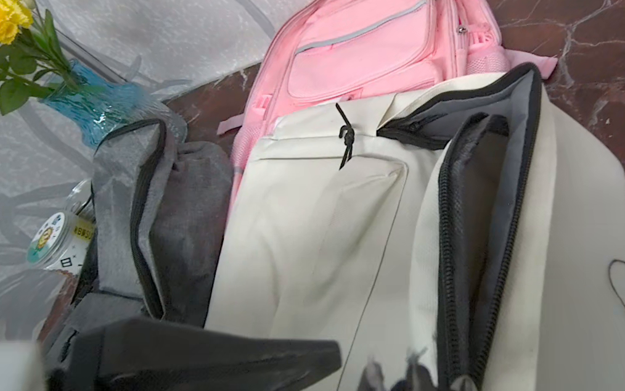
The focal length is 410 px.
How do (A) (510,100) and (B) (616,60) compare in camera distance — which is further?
(B) (616,60)

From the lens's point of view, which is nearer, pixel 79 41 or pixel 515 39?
pixel 515 39

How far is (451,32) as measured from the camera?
0.446 m

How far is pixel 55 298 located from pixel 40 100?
0.322m

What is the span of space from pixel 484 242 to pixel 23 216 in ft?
2.883

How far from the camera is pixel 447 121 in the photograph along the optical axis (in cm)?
29.5

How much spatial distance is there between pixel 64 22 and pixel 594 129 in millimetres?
921

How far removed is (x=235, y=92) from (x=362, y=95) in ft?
1.176

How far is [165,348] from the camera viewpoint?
16.0cm

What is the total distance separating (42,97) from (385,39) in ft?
1.707

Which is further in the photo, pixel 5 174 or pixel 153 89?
pixel 153 89

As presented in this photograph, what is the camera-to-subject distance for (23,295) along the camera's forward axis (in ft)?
2.738

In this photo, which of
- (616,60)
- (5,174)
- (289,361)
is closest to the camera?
(289,361)

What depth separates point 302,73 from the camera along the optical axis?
584 millimetres

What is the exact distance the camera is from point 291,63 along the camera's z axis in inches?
24.06

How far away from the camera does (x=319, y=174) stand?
14.65 inches

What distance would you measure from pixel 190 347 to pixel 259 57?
71.4 centimetres

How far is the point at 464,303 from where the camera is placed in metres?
0.149

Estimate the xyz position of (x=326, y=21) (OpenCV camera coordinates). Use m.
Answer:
(0.023, -0.239, 0.593)

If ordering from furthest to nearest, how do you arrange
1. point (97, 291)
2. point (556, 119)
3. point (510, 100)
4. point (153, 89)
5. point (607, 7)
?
point (153, 89)
point (97, 291)
point (607, 7)
point (510, 100)
point (556, 119)

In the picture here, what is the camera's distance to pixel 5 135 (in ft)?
2.735

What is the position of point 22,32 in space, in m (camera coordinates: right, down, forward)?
(-0.377, -0.208, 0.620)

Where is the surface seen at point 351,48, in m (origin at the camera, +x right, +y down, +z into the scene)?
(0.054, -0.185, 0.542)
